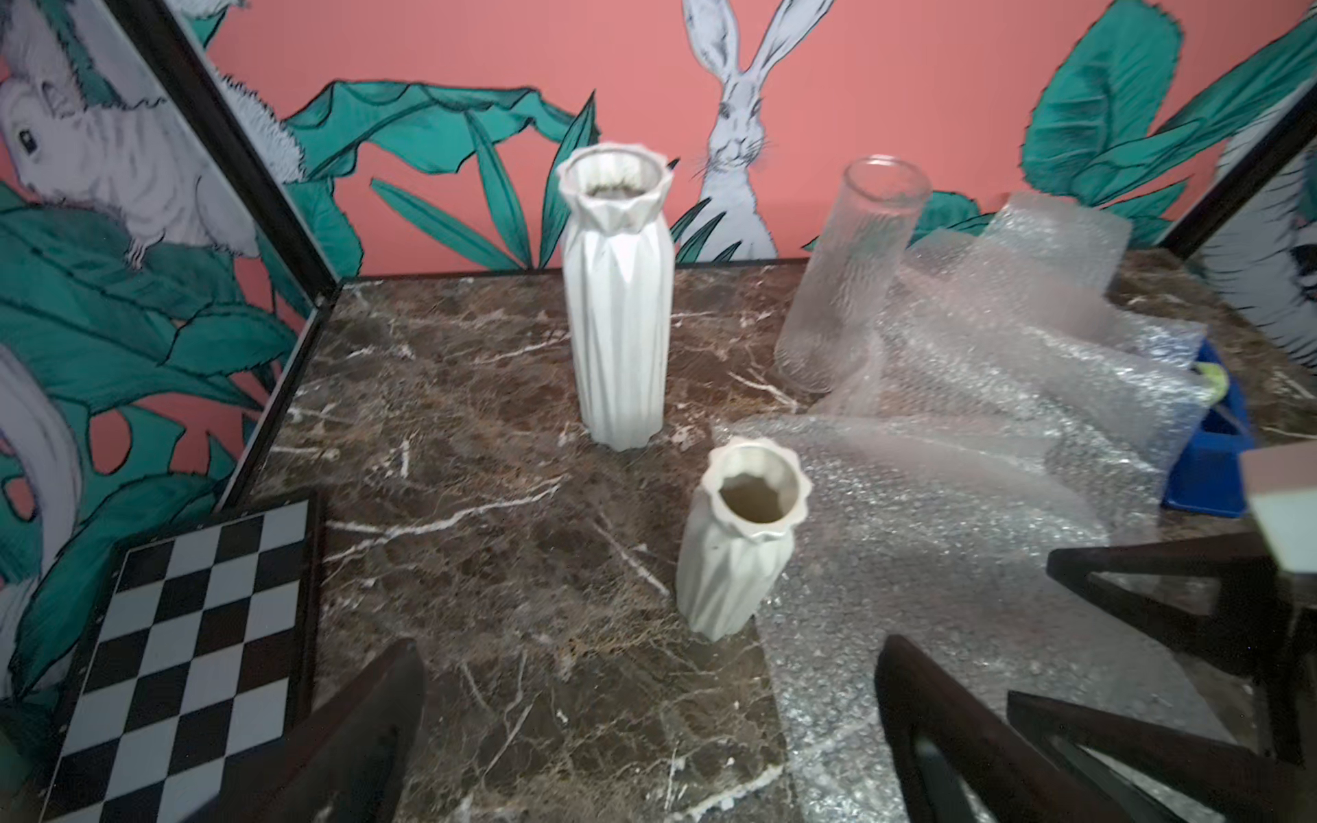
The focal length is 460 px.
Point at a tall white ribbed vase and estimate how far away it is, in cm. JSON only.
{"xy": [616, 299], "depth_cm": 30.4}
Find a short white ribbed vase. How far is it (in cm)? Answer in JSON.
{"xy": [741, 549], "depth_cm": 23.0}
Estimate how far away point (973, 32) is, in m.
0.47
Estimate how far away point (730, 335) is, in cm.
53.7
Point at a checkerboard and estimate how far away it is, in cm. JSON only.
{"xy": [193, 642], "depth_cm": 32.0}
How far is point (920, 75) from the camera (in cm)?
49.5
